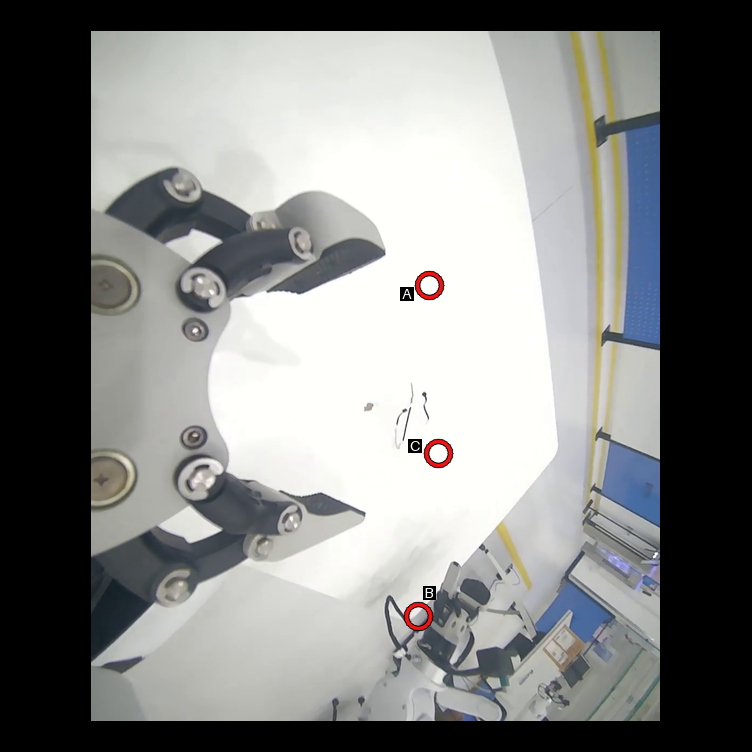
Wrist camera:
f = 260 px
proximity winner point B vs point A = point A
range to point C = 0.43 meters
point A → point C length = 0.27 meters
